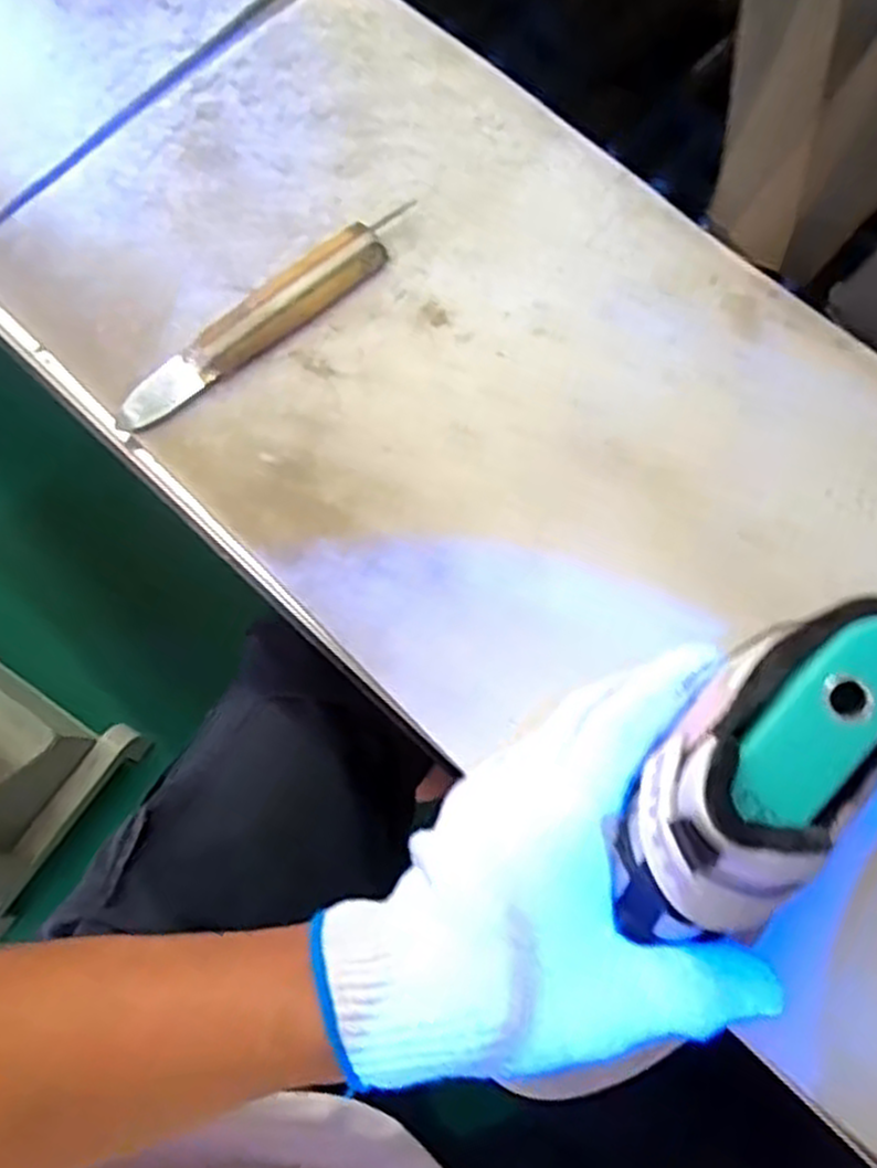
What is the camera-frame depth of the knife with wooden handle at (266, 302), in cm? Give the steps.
Opposite edges: (116, 416), (415, 204)
True size parallel to the image plane ≈ 18.9 cm
Size in pixels = sqrt((415 - 116)^2 + (416 - 204)^2) = 367 px
Focal length ≈ 880 px
Distance from the camera = focal length * true size / size in pixels = 880 * 18.9 / 367 = 45.3 cm
